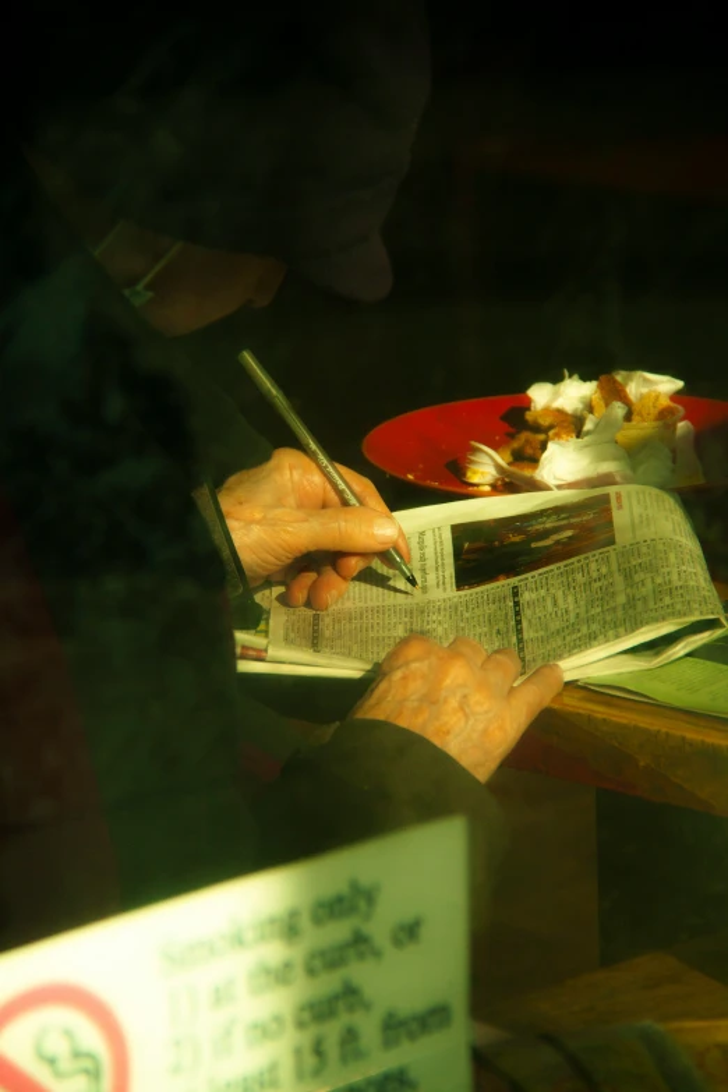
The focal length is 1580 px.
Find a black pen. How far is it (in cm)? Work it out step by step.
Location: (314, 449)
Opposite edges: (244, 349), (417, 586)
Size in the image = sqrt((417 - 244)**2 + (586 - 349)**2) = 293 px
Physical size ~ 13.5 cm
Depth = focal length * physical size / size in the image = 1580 * 13.5 / 293 = 72.8 cm
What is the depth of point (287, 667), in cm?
61.8
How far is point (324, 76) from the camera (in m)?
0.545
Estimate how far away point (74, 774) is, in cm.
47.8
